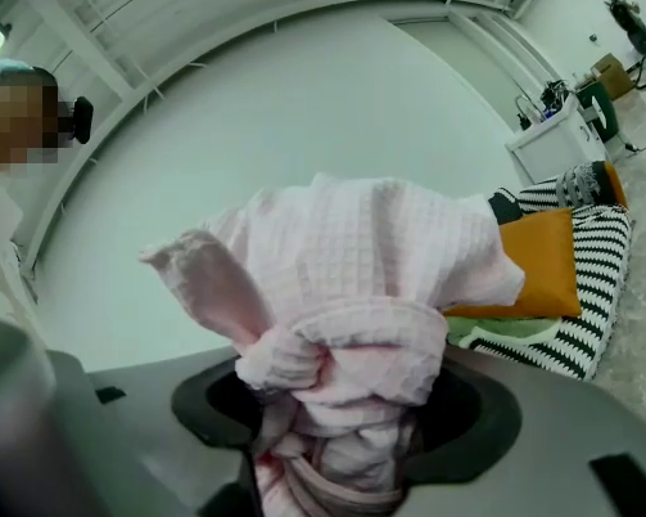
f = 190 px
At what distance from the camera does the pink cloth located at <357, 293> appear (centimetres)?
6.8 cm.

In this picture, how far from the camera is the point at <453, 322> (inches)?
25.0 in.

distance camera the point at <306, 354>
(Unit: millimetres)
67 mm.

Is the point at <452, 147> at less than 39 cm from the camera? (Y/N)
N.

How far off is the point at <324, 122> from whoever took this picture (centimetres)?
89.5 cm.

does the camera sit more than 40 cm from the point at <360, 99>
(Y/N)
Y.

